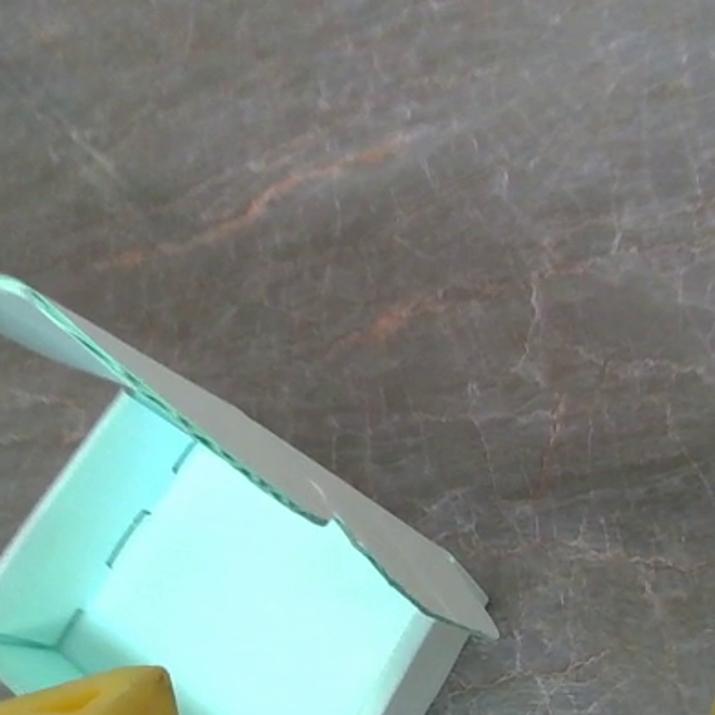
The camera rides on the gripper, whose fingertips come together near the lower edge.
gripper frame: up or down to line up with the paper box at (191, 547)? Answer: down
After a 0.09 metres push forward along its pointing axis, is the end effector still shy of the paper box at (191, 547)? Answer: yes
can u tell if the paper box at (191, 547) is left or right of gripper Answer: left
